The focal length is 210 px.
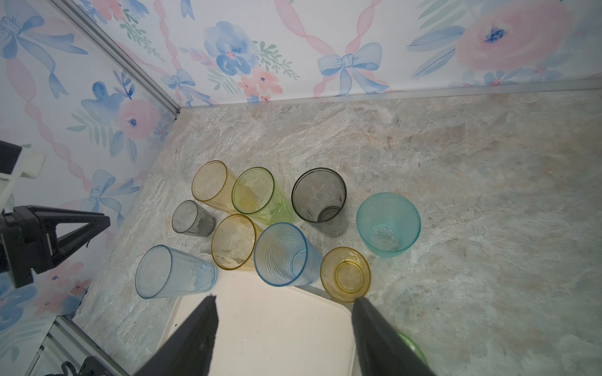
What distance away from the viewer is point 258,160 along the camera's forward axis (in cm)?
57.6

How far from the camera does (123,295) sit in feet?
1.816

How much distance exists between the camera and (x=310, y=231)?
0.447 metres

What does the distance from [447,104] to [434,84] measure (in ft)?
0.212

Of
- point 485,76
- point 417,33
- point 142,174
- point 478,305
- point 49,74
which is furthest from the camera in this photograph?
point 142,174

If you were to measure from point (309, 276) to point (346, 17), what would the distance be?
1.515ft

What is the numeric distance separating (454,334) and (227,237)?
14.67 inches

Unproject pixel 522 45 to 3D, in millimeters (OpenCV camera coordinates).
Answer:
(422, -239, 378)

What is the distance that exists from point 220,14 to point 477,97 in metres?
0.584

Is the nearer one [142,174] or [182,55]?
[182,55]

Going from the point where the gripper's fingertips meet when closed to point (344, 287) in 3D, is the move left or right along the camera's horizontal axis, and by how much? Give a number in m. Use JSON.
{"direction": "right", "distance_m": 0.102}

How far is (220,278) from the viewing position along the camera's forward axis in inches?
18.59

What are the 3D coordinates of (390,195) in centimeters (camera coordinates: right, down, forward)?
(15.1, 1.0, 31.1)

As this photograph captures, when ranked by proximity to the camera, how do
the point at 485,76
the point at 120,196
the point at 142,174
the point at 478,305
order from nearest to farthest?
the point at 478,305, the point at 485,76, the point at 120,196, the point at 142,174

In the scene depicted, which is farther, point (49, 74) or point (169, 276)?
point (49, 74)

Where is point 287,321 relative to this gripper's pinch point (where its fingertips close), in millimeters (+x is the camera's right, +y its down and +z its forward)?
(-1, 179, 294)

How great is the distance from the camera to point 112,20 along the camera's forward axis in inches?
22.98

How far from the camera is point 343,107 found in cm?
54.6

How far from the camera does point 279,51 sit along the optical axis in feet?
1.714

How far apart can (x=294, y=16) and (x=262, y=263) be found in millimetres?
466

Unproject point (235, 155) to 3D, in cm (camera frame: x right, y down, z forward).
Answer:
(-15.1, -8.8, 61.3)

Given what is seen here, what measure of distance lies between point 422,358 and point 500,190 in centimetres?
28.6

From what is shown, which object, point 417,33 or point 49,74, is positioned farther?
point 49,74

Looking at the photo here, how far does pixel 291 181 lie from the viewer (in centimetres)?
51.4

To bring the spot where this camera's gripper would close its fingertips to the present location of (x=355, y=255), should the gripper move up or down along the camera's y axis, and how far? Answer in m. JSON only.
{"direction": "down", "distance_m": 0.051}

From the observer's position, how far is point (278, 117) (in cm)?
61.1

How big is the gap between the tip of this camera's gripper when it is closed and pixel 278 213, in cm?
29.6
